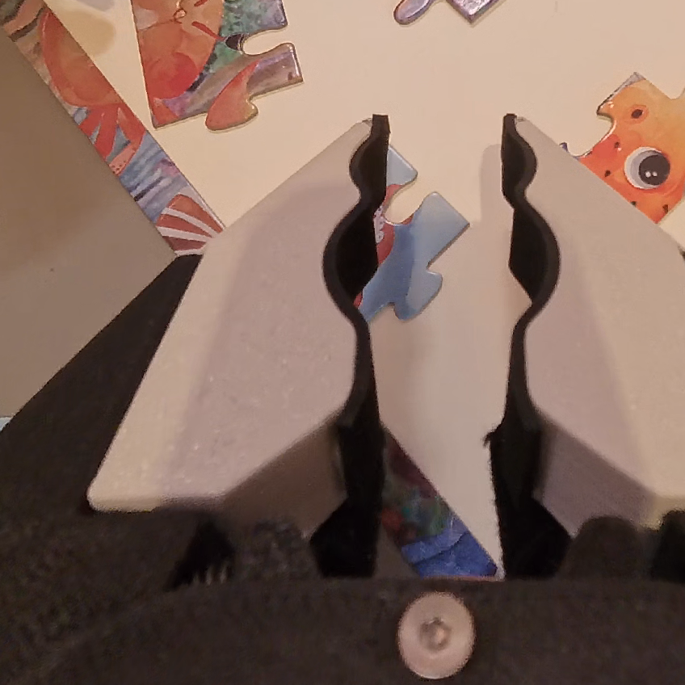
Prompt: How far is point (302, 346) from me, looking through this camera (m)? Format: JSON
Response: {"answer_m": 0.082}

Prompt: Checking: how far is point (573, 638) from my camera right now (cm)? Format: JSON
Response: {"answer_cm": 5.4}

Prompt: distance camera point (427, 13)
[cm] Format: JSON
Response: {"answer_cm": 17.8}

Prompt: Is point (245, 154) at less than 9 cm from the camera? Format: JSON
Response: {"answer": false}

